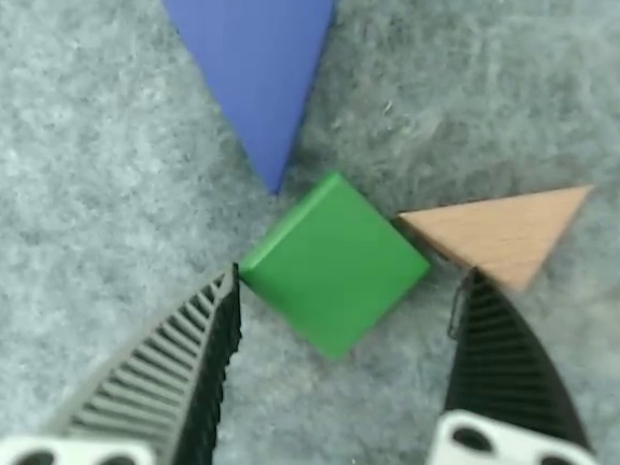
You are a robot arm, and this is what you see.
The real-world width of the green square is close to 34 mm.
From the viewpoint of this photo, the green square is 119 mm away.
